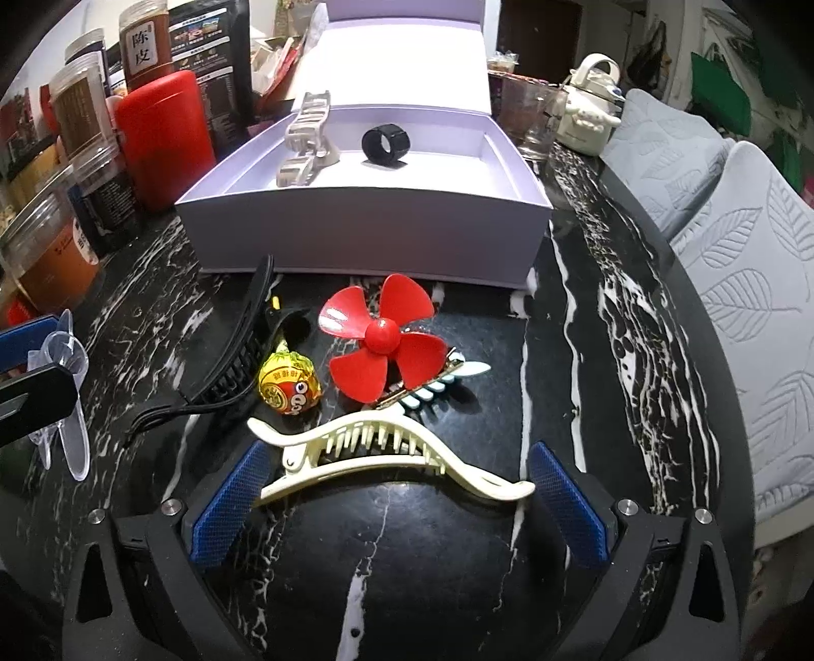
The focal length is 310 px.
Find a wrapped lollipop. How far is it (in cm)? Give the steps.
Location: (289, 384)
Edge pixels: (264, 361), (315, 405)
Size in pixels = sqrt((315 - 264)**2 + (405 - 361)**2) = 67 px
Physical size ~ 2.7 cm
Depth = focal length * physical size / size in pixels = 310 * 2.7 / 67 = 12.5 cm
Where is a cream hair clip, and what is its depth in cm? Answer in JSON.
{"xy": [392, 457], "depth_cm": 11.5}
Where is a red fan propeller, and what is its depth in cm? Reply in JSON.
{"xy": [382, 340], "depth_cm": 12.2}
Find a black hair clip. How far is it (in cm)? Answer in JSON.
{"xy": [239, 346], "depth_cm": 12.4}
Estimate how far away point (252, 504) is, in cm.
8.8
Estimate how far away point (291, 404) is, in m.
0.117
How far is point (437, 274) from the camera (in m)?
0.179
